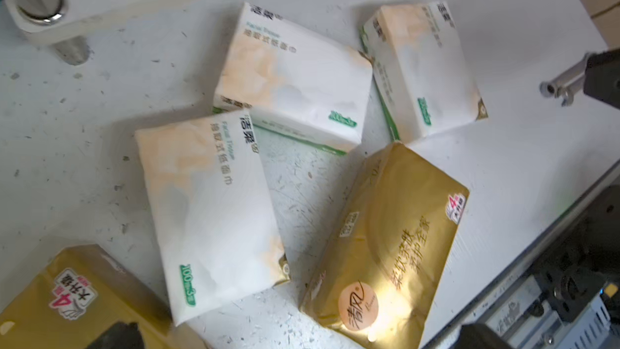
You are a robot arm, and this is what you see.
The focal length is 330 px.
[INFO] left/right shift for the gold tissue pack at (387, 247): right: 7 centimetres
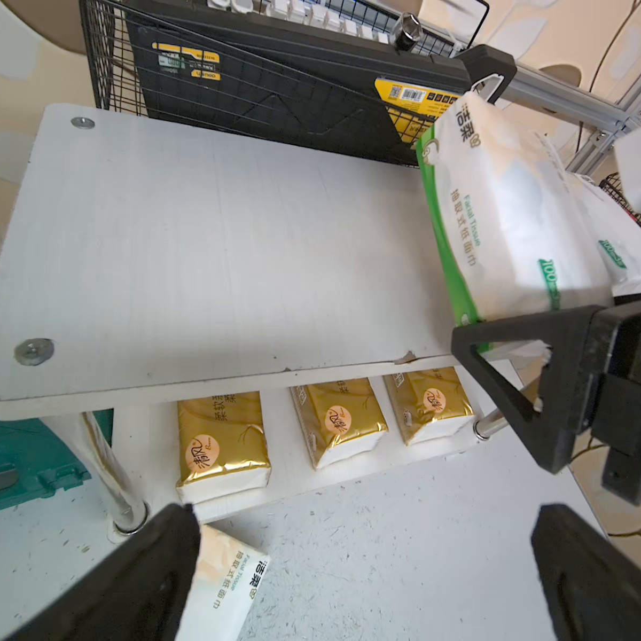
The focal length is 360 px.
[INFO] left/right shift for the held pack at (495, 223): right: 7 centimetres
